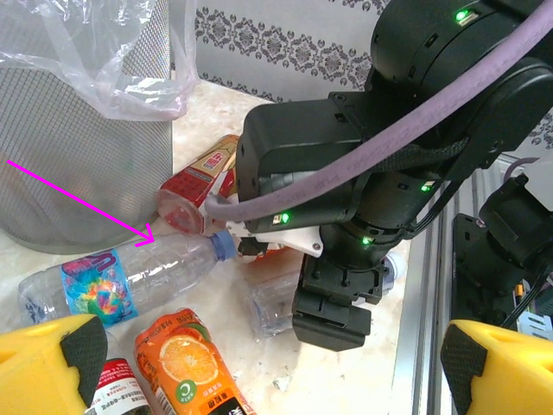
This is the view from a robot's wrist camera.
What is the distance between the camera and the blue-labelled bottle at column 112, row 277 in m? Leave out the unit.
0.296

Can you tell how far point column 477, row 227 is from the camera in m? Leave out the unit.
0.482

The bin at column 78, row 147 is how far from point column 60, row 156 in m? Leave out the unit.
0.016

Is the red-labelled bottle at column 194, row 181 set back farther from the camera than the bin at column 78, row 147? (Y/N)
Y

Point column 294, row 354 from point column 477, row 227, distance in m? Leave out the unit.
0.330

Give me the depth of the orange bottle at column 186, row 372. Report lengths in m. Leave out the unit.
0.260

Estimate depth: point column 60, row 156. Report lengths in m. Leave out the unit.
0.281

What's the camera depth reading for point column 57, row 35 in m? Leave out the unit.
0.194

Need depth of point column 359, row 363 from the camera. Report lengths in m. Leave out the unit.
0.340

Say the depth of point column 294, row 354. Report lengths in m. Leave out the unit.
0.339

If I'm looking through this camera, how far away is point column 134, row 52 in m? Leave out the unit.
0.235

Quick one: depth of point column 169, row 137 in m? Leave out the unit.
0.387

